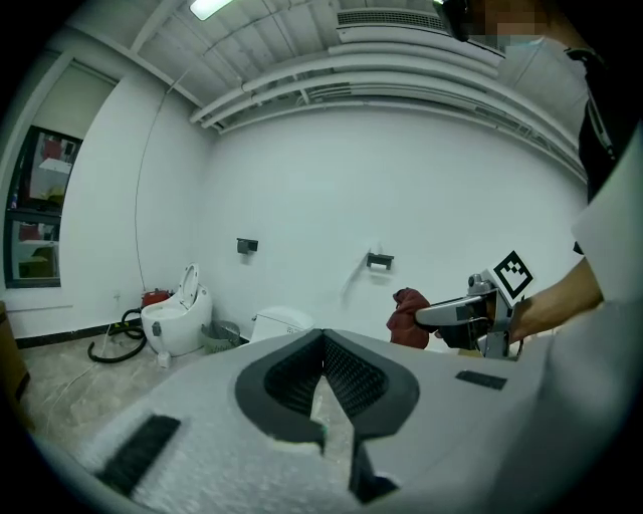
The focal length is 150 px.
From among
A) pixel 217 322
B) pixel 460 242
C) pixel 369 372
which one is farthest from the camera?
pixel 217 322

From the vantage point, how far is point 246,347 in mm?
77

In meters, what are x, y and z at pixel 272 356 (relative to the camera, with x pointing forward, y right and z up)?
(0.070, -0.025, -0.053)

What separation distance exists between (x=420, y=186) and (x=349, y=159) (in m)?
0.61

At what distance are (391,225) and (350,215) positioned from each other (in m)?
0.31

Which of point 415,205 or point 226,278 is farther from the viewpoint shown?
point 226,278

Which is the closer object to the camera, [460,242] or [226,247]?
[460,242]

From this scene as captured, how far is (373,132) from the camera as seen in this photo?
1.06 m

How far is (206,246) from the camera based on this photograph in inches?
60.78

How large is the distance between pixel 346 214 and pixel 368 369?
44.81 inches

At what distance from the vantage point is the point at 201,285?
121.9cm

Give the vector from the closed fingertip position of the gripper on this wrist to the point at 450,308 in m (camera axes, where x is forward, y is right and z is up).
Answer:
(0.053, 0.170, -0.018)

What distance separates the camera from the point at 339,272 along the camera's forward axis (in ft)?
3.71

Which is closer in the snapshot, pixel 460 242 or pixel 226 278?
pixel 460 242

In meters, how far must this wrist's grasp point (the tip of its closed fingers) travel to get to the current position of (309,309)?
1.15

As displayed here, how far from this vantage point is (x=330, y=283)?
1150mm

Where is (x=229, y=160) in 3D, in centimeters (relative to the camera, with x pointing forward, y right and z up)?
(149.9, -110.0, 117.9)

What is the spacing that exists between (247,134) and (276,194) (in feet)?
3.50

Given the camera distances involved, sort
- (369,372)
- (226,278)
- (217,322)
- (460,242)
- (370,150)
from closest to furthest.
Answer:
1. (369,372)
2. (460,242)
3. (370,150)
4. (217,322)
5. (226,278)

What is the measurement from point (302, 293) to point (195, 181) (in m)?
2.00

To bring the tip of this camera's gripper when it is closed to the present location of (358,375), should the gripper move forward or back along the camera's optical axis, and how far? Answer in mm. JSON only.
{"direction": "back", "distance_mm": 42}

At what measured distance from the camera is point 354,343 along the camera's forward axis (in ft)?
0.28

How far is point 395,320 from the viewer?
0.21 metres

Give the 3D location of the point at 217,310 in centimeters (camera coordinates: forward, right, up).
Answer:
(148.7, -117.2, -62.1)

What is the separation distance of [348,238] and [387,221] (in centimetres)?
31.6

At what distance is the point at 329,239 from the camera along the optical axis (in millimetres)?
1154

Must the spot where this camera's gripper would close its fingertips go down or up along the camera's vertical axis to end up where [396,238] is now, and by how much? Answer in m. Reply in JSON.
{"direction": "up", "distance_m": 0.185}
